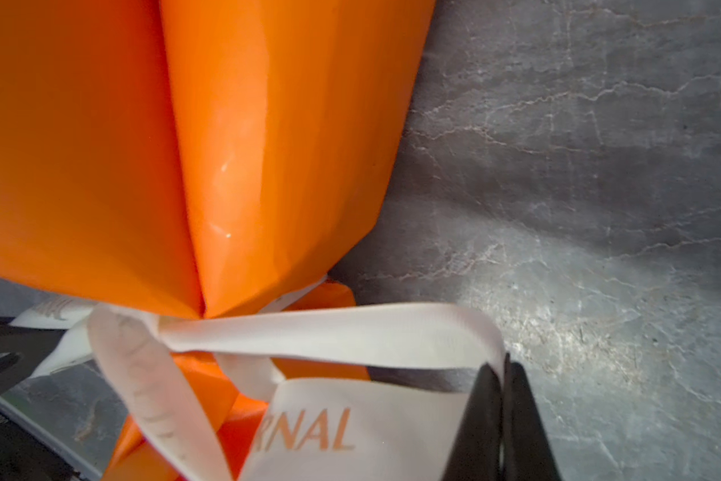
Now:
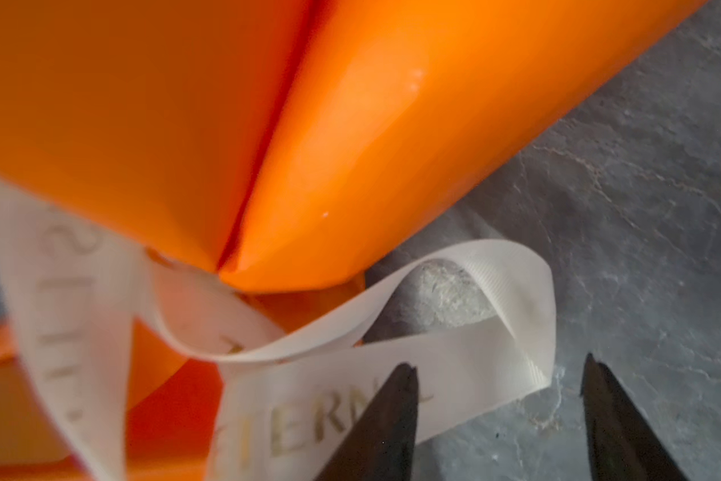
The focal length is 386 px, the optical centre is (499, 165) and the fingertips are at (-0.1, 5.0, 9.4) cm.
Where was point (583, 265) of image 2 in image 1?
[513, 207]
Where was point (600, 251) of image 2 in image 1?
[519, 188]
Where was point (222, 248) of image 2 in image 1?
[197, 298]
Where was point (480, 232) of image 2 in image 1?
[429, 227]
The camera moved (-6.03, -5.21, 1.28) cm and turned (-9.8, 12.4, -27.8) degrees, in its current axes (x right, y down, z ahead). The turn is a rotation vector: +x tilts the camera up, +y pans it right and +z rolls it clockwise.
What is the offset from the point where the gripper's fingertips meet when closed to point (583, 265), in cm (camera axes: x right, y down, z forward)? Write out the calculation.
Same point in image 1: (513, 207)
Lens distortion: small
Corrected for the turn = (513, 207) rotated by (9.8, -12.4, 27.8) degrees = (426, 125)
Shift in x = 426 - 583 = -157 px
Pixels from centre = 426 - 499 = -73 px
Depth = (focal length × move right - pixels from centre × move ahead) / shift = (386 × (-6.03) - (-73) × 1.28) / (-157) = (-2327.58 - (-93.44)) / (-157) = -2234.14 / (-157) = 14.2 cm
Right of the camera ≈ 3.1 cm
Down from the camera ≈ 3.4 cm
From the fingertips = (right, down, depth) - fingertips = (3.1, 3.4, 14.2) - (-0.1, 5.0, 9.4) = (3.2, -1.6, 4.8) cm
Is that point where the fingertips would close? no
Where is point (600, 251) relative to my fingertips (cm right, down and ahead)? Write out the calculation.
Same point in image 1: (519, 188)
Lens distortion: small
Corrected for the turn = (519, 188) rotated by (9.8, -12.4, 27.8) degrees = (441, 111)
Shift in x = 441 - 600 = -159 px
Pixels from centre = 441 - 499 = -58 px
Depth = (focal length × move right - pixels from centre × move ahead) / shift = (386 × (-6.03) - (-58) × 1.28) / (-159) = (-2327.58 - (-74.24)) / (-159) = -2253.34 / (-159) = 14.2 cm
Right of the camera ≈ 3.7 cm
Down from the camera ≈ 3.0 cm
From the fingertips = (right, down, depth) - fingertips = (3.7, 3.0, 14.2) - (-0.1, 5.0, 9.4) = (3.8, -2.0, 4.8) cm
Is that point where the fingertips would close? no
